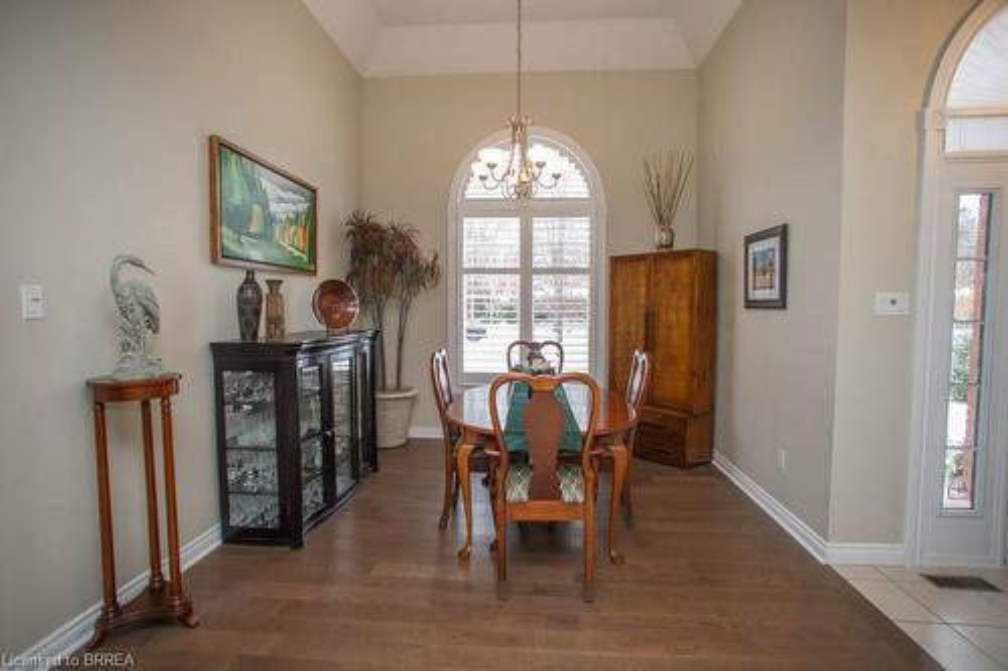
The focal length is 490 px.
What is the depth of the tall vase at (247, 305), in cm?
260.2
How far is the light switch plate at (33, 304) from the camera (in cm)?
166.5
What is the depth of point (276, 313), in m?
2.857
